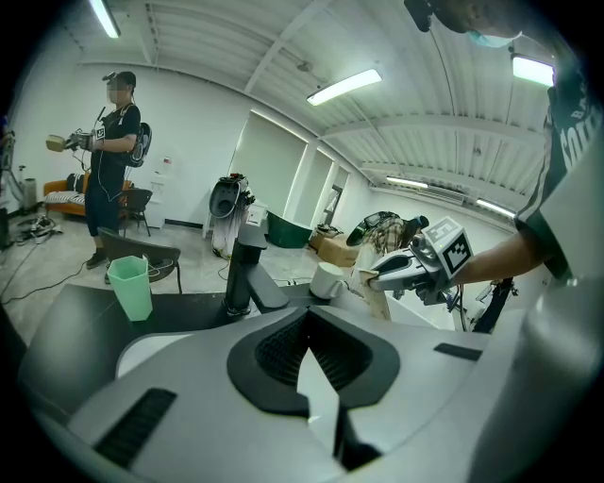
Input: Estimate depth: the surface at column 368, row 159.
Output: ~3600 millimeters
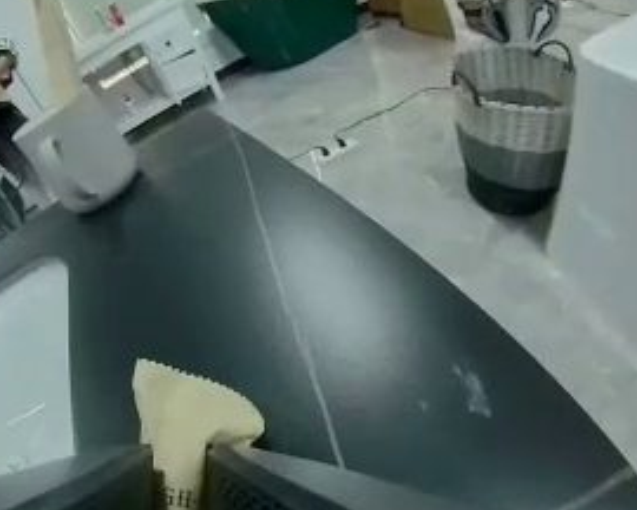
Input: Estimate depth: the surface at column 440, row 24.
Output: ~2272 millimeters
